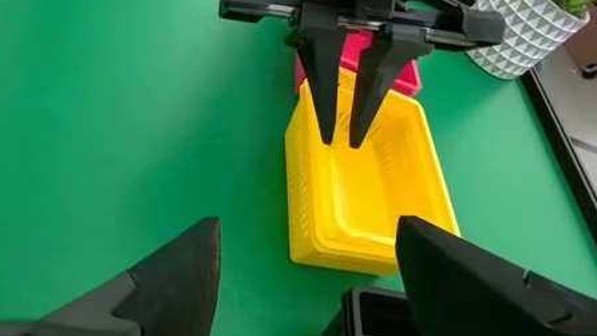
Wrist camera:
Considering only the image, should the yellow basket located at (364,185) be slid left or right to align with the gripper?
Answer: left
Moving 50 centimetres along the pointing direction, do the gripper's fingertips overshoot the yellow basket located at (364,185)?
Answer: yes
